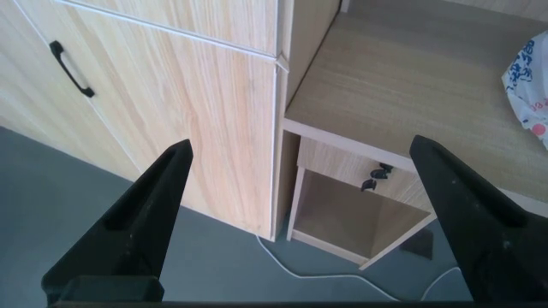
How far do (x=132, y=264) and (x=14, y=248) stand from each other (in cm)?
140.4

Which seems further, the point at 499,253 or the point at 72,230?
the point at 72,230

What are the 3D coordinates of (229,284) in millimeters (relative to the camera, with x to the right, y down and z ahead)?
(-157, 418, 966)

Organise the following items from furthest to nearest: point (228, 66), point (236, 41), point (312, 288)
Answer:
point (312, 288) > point (228, 66) > point (236, 41)

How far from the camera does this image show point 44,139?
41.33 inches

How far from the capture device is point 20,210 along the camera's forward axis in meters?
1.15

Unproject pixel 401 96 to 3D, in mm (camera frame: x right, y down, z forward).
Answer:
(208, -110, 466)

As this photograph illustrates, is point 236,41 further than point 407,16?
No

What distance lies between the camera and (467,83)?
48.8 cm

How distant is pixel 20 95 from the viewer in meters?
0.76

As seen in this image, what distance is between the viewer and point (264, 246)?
1.03 metres

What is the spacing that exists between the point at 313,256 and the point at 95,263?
3.317 feet

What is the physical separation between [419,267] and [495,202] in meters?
1.08

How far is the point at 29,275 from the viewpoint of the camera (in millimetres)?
1009

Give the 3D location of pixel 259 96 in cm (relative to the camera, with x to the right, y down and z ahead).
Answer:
(-2.3, -9.4, 40.1)

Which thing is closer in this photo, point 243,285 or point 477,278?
point 477,278

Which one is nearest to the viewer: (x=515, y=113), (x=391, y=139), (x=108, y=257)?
(x=108, y=257)

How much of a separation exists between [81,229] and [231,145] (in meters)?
0.93

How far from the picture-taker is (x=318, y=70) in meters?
0.49

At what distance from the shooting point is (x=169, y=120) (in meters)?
0.55

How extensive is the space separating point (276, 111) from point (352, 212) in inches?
25.84

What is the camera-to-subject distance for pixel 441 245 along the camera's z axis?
1.05 meters

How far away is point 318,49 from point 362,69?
0.307ft
